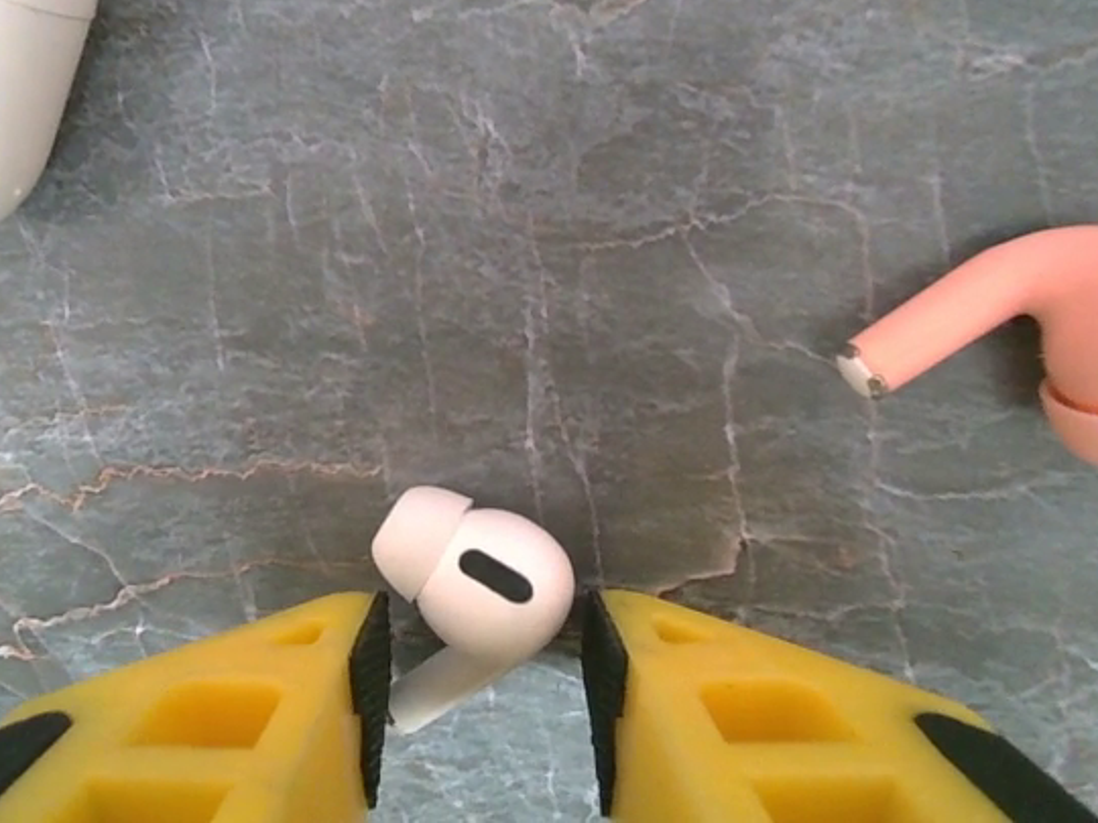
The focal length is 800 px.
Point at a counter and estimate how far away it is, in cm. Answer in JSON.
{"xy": [541, 155], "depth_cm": 8.2}
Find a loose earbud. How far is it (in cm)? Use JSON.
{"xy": [474, 586], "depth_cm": 8.1}
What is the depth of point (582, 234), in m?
0.08
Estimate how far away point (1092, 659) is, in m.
0.08
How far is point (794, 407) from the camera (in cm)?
8.4
